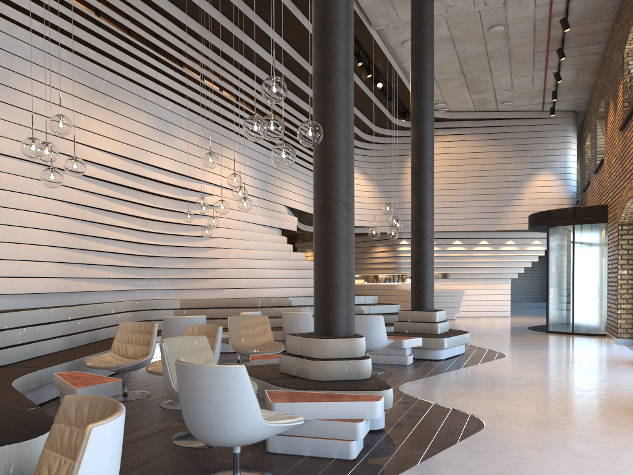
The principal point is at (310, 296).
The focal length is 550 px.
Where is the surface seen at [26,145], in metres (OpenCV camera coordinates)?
(-2.11, -1.12, 4.06)

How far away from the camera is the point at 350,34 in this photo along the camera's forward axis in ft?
15.8

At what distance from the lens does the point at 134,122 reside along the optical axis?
24.5 feet

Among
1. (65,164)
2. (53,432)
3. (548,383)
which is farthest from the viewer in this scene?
(548,383)

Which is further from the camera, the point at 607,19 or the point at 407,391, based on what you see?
the point at 607,19

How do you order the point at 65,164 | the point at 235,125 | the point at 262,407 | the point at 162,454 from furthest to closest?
the point at 235,125 → the point at 262,407 → the point at 65,164 → the point at 162,454

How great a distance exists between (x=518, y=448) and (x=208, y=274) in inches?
265

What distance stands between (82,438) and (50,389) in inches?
171

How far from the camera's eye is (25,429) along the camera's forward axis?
240 cm

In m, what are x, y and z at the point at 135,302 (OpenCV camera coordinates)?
(-2.84, 0.09, 8.86)

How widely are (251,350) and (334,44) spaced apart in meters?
3.47

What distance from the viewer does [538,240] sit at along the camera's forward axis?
17287 millimetres

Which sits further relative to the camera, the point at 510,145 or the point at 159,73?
the point at 510,145

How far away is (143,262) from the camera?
867cm

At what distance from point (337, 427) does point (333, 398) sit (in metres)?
0.24

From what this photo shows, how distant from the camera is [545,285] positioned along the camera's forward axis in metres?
31.5

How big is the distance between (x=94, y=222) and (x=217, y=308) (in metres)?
3.01

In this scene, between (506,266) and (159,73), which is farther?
(506,266)

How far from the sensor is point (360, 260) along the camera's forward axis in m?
18.6

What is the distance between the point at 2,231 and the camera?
5.61 m

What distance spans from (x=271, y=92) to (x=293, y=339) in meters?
2.24

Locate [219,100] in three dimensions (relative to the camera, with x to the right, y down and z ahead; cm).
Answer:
(-158, -342, 951)

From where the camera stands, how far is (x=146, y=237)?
846 centimetres
